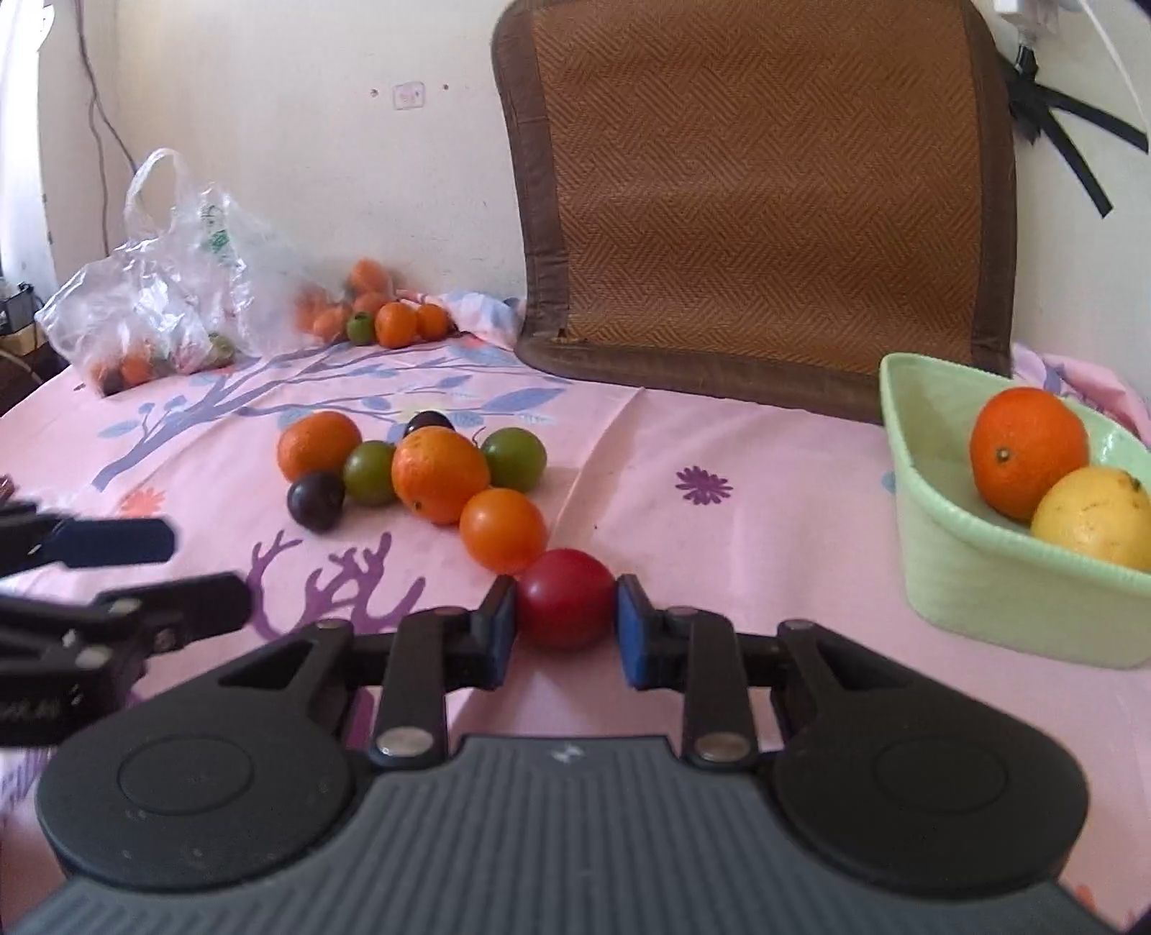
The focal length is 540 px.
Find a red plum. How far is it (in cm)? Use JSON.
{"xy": [567, 599], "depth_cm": 13.7}
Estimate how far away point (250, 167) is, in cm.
46.7
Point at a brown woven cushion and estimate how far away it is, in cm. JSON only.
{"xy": [763, 188], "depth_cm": 32.1}
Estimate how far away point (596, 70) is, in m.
0.32
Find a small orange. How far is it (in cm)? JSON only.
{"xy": [502, 531], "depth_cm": 17.7}
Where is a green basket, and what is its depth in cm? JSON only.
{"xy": [957, 547], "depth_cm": 12.4}
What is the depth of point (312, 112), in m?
0.41
